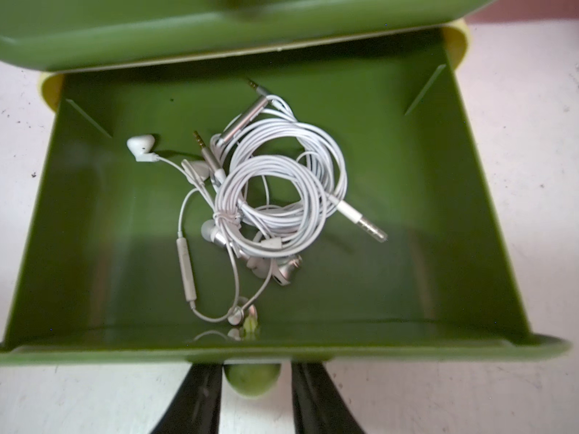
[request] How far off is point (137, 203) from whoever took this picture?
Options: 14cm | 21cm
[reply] 14cm
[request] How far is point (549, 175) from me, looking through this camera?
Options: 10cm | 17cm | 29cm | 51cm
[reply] 17cm
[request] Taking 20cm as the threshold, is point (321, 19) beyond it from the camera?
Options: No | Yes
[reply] No
